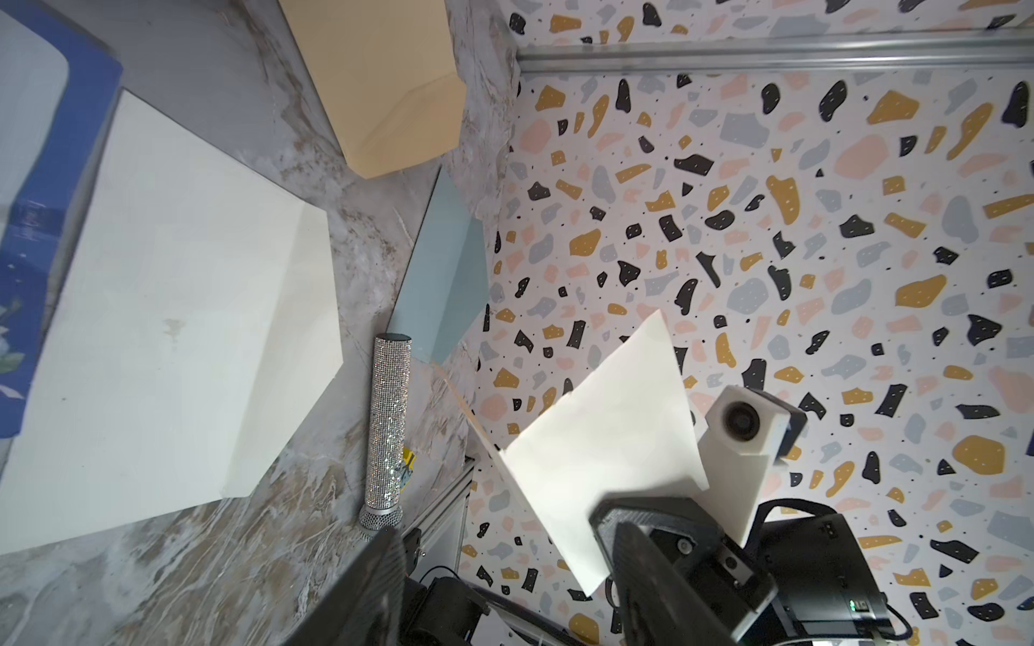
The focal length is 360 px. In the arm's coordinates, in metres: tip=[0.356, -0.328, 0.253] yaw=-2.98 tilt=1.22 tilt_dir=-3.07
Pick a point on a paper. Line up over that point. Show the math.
Paper: at (191, 357)
Going straight down, the gripper lands at: (18, 357)
Offset right in the image ≈ 0.059 m
Offset up in the image ≈ -0.039 m
Image right, in the arm's axes = (cos(yaw), sin(yaw)) = (cos(-2.98), sin(-2.98)) = (-0.987, -0.161)
Image up, in the arm's axes = (-sin(yaw), cos(yaw)) = (0.161, -0.987)
Move = offset right × image right + offset up × image up = 0.059 × (-0.987, -0.161) + (-0.039) × (0.161, -0.987) = (-0.065, 0.029) m
Target = tip + move = (0.356, -0.328) + (-0.065, 0.029) = (0.291, -0.299) m
Length of the move = √((-0.065)² + 0.029²) = 0.071 m
Lined up already (within 0.02 m)? 0.071 ≥ 0.02, so no
